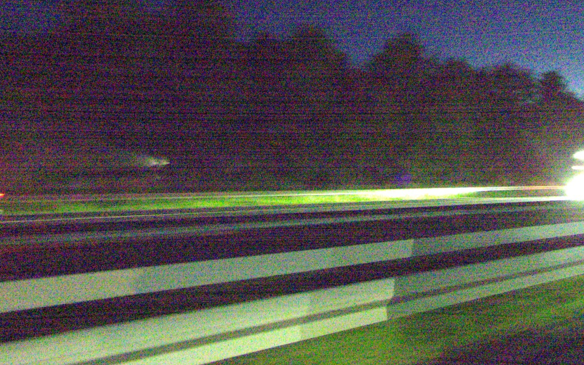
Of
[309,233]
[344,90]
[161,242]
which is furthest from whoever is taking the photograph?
[344,90]

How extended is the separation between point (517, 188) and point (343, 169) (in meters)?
17.8

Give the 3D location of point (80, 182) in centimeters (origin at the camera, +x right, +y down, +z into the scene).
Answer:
(-1171, 0, 2221)

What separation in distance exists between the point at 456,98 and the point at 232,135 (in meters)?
23.3

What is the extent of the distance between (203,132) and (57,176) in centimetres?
881

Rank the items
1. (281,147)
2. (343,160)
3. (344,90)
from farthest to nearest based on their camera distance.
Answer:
(344,90) → (343,160) → (281,147)

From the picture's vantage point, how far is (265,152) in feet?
95.1

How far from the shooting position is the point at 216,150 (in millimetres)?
26969

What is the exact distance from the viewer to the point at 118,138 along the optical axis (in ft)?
77.9

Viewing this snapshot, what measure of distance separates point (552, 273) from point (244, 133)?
26.0 metres

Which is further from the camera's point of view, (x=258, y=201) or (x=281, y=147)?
(x=281, y=147)

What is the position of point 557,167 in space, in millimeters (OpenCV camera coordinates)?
(32727, -1712, 47329)

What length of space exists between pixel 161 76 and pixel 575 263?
26009 mm

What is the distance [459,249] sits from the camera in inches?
145

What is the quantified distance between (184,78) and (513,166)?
37269 mm

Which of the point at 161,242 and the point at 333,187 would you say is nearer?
the point at 161,242

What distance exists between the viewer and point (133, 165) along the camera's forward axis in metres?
24.3

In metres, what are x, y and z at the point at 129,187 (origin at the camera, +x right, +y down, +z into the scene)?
(-9.16, 0.27, 22.54)

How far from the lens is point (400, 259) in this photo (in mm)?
3389

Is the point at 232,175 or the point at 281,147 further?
the point at 281,147

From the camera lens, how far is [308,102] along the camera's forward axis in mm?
30405

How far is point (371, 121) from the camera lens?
3251 centimetres

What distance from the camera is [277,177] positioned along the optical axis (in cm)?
2893
